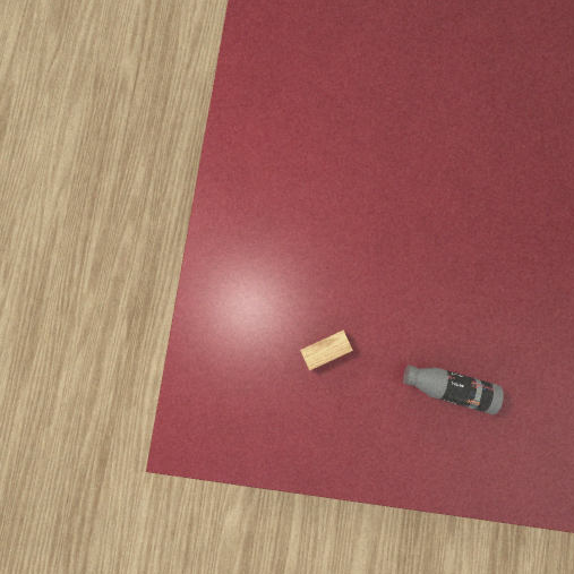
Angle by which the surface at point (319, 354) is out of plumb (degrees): 90 deg
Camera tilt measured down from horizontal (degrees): 80 deg
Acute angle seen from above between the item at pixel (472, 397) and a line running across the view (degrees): 17 deg
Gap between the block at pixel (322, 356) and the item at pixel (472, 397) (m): 0.090 metres
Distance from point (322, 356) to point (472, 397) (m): 0.231 metres
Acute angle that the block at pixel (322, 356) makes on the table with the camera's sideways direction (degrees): 24 deg
